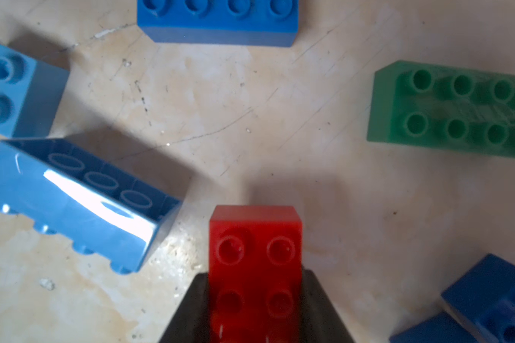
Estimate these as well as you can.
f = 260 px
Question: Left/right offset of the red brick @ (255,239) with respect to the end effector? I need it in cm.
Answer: 0.1 centimeters to the right

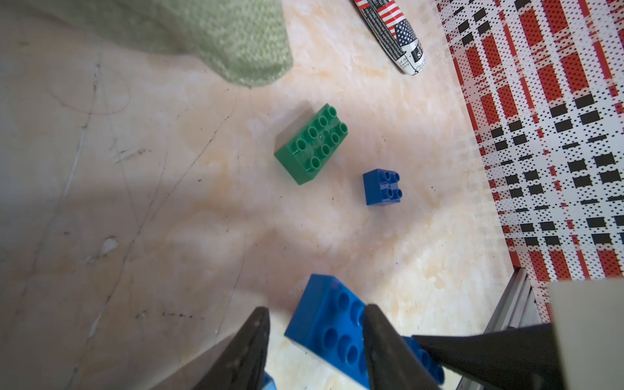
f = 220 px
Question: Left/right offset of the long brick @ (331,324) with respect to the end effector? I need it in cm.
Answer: 0.8 centimeters to the right

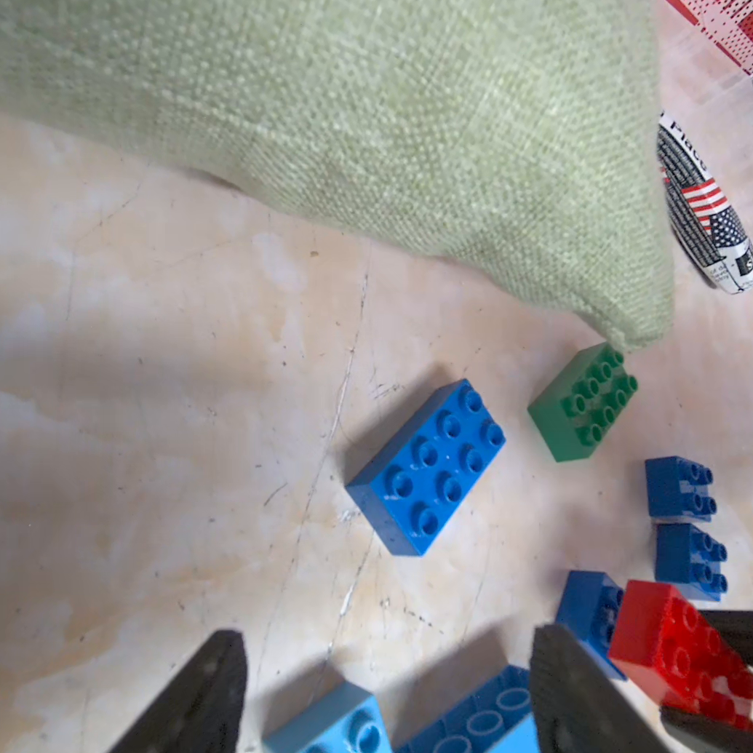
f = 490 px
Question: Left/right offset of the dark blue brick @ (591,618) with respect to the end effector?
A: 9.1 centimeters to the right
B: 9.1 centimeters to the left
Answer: A

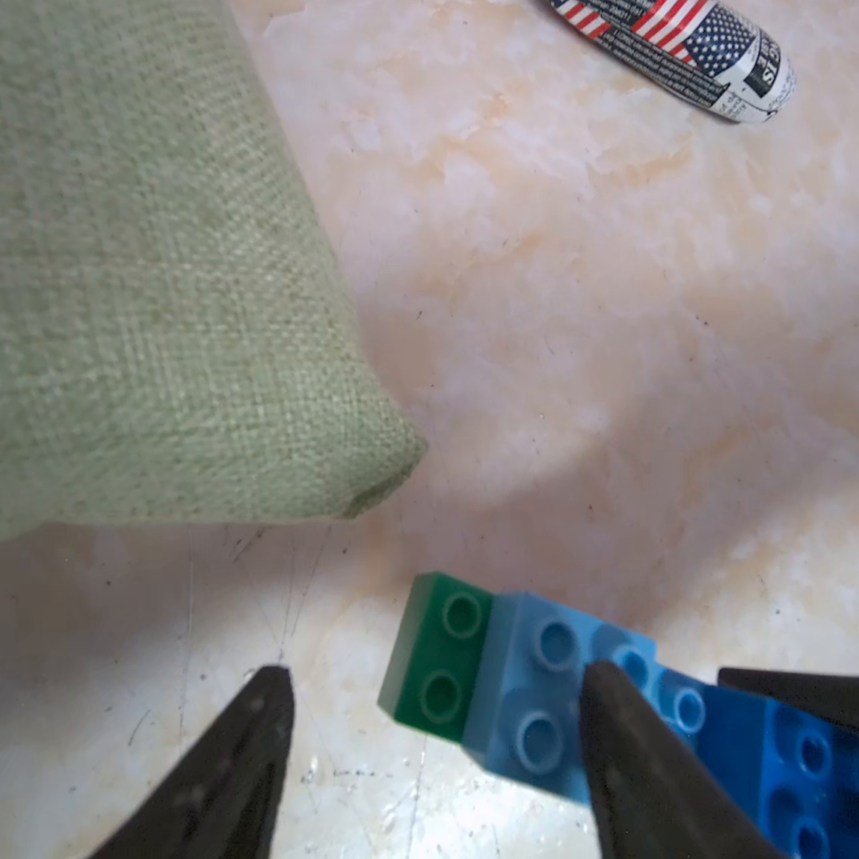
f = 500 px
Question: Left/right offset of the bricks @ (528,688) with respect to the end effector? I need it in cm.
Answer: 1.9 centimeters to the right

